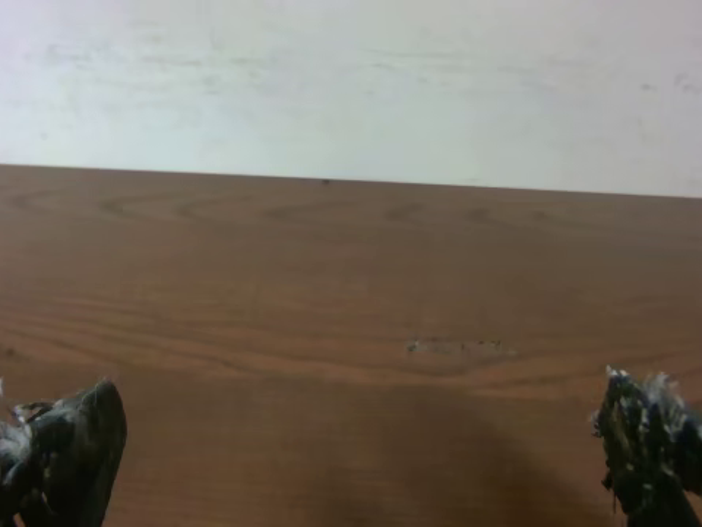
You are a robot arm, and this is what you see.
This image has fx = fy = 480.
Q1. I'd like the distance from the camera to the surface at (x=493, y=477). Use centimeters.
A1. That's 26.5 cm.

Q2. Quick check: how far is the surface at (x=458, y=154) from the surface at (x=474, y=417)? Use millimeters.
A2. It comes to 366 mm.

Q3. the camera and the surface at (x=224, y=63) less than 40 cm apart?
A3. No

